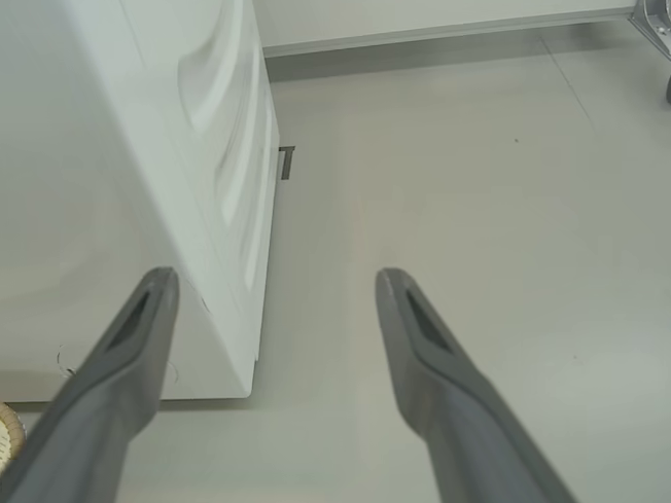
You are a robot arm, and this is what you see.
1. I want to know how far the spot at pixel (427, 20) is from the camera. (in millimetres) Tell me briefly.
The range from the camera to the spot at pixel (427, 20) is 836mm.
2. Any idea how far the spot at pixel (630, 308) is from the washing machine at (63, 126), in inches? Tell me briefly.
The distance of the spot at pixel (630, 308) from the washing machine at (63, 126) is about 21.3in.
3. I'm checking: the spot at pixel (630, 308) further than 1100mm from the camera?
no
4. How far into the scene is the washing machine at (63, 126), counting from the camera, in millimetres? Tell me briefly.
The camera is separated from the washing machine at (63, 126) by 239mm.
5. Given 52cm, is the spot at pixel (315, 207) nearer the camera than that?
no
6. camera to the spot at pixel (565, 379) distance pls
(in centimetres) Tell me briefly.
In camera coordinates, the spot at pixel (565, 379) has a depth of 49.4cm.
